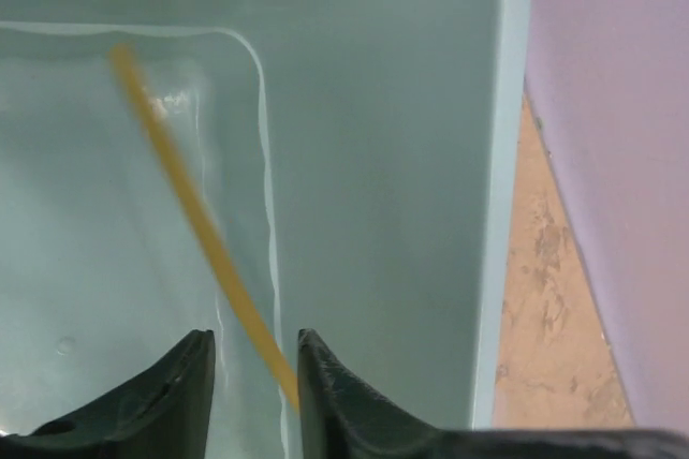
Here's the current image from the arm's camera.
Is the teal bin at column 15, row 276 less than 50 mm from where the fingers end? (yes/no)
No.
